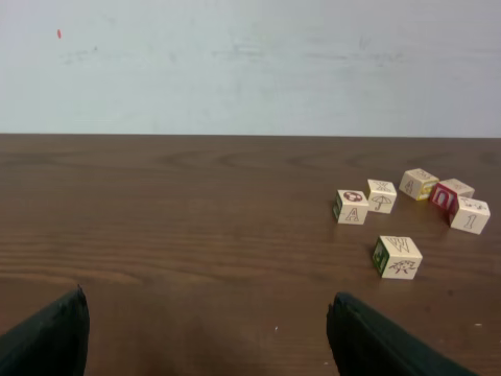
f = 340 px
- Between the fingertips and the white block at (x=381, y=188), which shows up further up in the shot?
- The white block at (x=381, y=188).
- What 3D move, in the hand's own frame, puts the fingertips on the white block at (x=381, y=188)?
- 0.213 m to the right; 0.111 m down; 0.304 m forward.
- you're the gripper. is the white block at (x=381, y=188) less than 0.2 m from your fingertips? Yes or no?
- No.
